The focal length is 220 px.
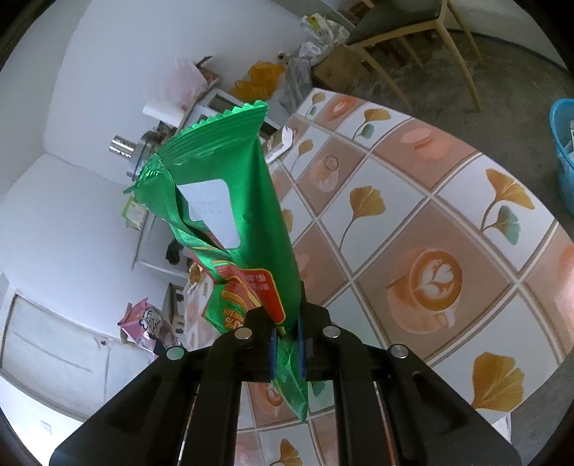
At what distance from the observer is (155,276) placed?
1854 mm

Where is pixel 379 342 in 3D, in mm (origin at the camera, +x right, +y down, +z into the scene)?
(67, 76, 135)

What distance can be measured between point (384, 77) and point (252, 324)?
97.5 centimetres

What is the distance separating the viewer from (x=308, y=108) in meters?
0.40

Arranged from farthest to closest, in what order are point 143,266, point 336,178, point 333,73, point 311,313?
point 143,266
point 333,73
point 336,178
point 311,313

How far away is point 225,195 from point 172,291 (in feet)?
5.12

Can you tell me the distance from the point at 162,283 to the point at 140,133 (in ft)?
5.20

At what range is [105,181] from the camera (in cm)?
200.1

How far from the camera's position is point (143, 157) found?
920 mm

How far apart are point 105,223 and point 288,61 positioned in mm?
2366

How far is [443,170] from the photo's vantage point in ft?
0.46

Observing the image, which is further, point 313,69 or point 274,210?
point 313,69

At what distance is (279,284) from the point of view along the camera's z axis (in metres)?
0.08

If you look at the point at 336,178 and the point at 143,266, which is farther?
the point at 143,266

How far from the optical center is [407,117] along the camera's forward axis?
198mm

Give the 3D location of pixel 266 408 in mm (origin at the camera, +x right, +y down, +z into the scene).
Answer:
(-21, 191, 190)

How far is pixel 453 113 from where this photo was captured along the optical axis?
559 millimetres
